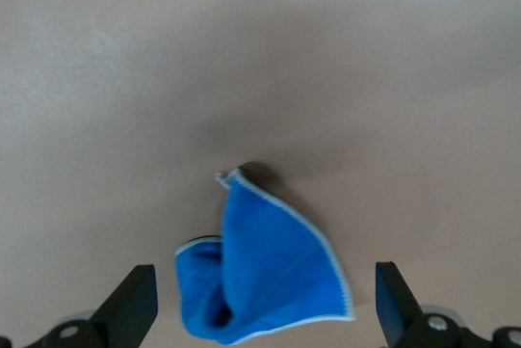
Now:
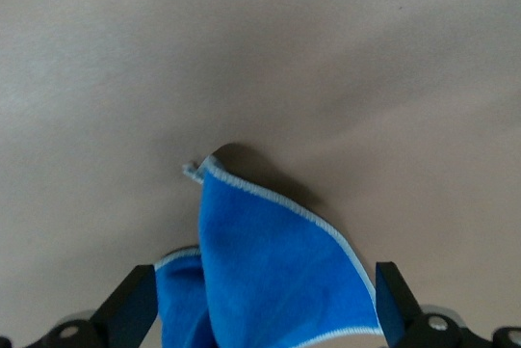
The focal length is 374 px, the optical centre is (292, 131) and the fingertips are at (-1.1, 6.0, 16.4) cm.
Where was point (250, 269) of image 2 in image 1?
[258, 252]
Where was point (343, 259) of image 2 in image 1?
[325, 258]
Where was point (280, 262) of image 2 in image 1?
[279, 250]
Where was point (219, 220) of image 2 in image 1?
[238, 214]
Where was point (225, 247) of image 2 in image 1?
[241, 234]
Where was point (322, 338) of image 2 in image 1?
[302, 322]
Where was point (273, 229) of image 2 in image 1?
[277, 226]
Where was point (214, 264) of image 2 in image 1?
[231, 245]
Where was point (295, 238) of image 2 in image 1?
[291, 234]
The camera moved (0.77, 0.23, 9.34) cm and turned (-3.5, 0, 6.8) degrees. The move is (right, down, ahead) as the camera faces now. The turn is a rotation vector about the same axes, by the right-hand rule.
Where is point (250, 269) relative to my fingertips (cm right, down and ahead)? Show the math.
Match in image 1: (258, 252)
Lens distortion: small
Corrected for the turn = (258, 252) rotated by (3.5, 0, -6.8) degrees = (272, 230)
Disparity in y = 230 - 269 = -39 px
Pixels from centre = 230 - 131 = 99 px
Depth = (focal length * move down - pixels from centre * move ahead) / disparity = (374 * 0.23 - 99 * 9.34) / (-39) = (86.02 - 924.66) / (-39) = -838.64 / (-39) = 21.5 cm
Right of the camera = (x - centre x) * depth / focal length = (250 - 292) * 21.5 / 374 = -2.4 cm
Down from the camera = (y - centre y) * depth / focal length = (269 - 131) * 21.5 / 374 = 7.9 cm
From the fingertips = (right, down, depth) - fingertips = (-2.4, 7.9, 21.5) - (-1.1, 6.0, 16.4) = (-1.3, 1.9, 5.1) cm
If I closed now, would that point be between the fingertips? no
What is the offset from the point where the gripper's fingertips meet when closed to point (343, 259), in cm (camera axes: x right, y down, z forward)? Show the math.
Match in image 1: (325, 258)
Lens distortion: small
Corrected for the turn = (325, 258) rotated by (3.5, 0, -6.8) degrees = (338, 228)
Disparity in y = 228 - 259 = -31 px
Pixels from centre = 228 - 131 = 97 px
Depth = (focal length * move down - pixels from centre * move ahead) / disparity = (374 * 0.23 - 97 * 9.34) / (-31) = (86.02 - 905.98) / (-31) = -819.96 / (-31) = 26.5 cm
Right of the camera = (x - centre x) * depth / focal length = (343 - 292) * 26.5 / 374 = 3.6 cm
Down from the camera = (y - centre y) * depth / focal length = (259 - 131) * 26.5 / 374 = 9.1 cm
From the fingertips = (right, down, depth) - fingertips = (3.6, 9.1, 26.5) - (-1.1, 6.0, 16.4) = (4.7, 3.1, 10.1) cm
If I closed now, would that point be between the fingertips? no
